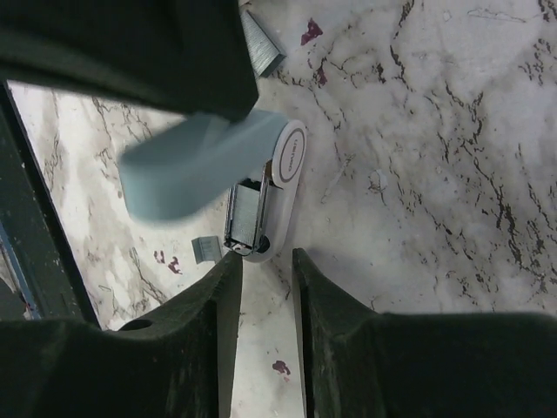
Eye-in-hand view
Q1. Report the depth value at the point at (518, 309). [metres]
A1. 0.12

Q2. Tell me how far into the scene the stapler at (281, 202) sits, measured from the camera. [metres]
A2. 0.14

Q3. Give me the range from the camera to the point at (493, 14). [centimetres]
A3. 10

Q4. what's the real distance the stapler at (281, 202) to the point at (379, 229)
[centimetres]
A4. 4

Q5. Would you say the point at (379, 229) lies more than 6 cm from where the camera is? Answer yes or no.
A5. yes

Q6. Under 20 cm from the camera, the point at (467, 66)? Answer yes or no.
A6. yes

